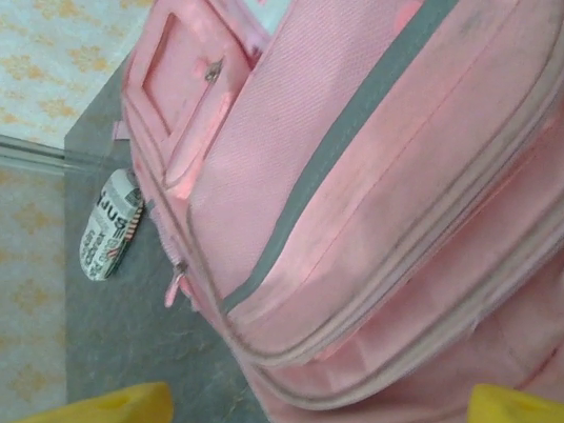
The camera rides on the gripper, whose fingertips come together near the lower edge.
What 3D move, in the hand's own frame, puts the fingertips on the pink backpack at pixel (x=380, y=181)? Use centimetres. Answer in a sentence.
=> The TCP reaches the pink backpack at pixel (x=380, y=181) after a tool-frame translation of 2.2 centimetres right, 2.7 centimetres up and 8.3 centimetres forward.
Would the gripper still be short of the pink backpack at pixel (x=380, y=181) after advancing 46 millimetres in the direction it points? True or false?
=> true
